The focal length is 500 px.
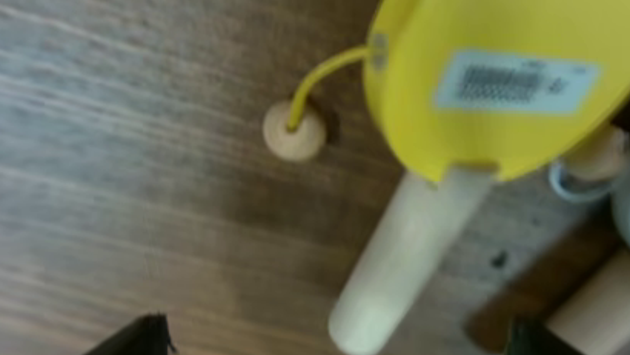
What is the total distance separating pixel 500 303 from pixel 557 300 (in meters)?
0.01

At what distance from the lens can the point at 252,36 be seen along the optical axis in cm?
8.9

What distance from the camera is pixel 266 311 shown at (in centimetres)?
12.9

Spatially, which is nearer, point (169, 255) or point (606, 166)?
point (606, 166)

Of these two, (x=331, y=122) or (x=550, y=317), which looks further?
(x=550, y=317)

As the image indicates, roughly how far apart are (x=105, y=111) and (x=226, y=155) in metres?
0.03

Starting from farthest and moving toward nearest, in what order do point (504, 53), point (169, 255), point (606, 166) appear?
1. point (169, 255)
2. point (606, 166)
3. point (504, 53)

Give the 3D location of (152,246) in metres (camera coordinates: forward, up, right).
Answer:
(0.117, -0.016, -0.037)

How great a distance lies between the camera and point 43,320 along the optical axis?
0.432ft

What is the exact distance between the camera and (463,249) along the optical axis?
11.6cm

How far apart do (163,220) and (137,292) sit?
0.082 feet

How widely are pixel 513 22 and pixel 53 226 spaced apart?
103 mm

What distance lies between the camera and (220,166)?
105 millimetres

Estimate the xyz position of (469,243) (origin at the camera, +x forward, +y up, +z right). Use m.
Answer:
(0.115, -0.015, 0.036)

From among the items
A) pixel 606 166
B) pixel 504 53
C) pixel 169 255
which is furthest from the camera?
pixel 169 255

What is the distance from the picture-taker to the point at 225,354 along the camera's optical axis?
0.453 ft

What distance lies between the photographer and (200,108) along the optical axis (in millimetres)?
97

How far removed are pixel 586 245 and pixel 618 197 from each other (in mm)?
18

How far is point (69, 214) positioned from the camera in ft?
0.37

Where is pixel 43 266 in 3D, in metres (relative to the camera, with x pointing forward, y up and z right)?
(0.121, -0.021, -0.064)

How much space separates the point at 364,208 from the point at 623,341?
67mm

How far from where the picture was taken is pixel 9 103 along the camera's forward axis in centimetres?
9.7

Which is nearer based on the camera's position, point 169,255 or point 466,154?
point 466,154
